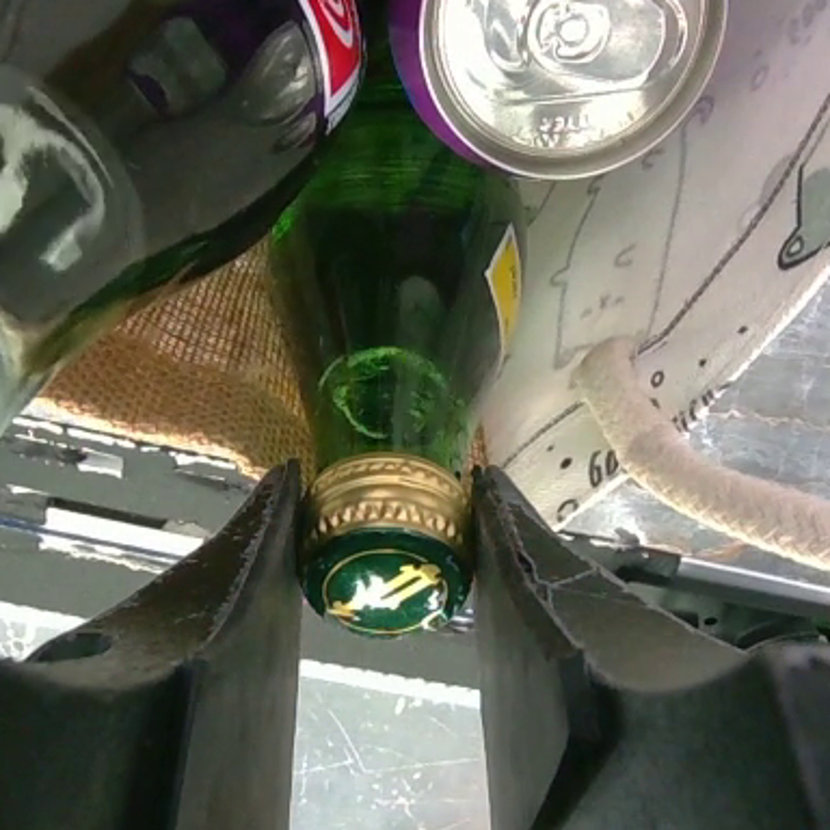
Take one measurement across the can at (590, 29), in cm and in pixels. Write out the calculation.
Physical size ≈ 5.9 cm
Edges: (392, 29), (723, 29)
Size in the image = 723 − 392 = 331 px
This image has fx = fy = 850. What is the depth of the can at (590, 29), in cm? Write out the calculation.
Distance = focal length × physical size / size in the image = 850 × 5.9 / 331 = 15.2 cm
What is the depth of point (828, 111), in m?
0.140
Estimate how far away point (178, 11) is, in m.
0.107
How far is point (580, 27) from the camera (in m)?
0.149
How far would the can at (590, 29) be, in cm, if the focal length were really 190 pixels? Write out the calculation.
Distance = focal length × physical size / size in the image = 190 × 5.9 / 331 = 3.4 cm
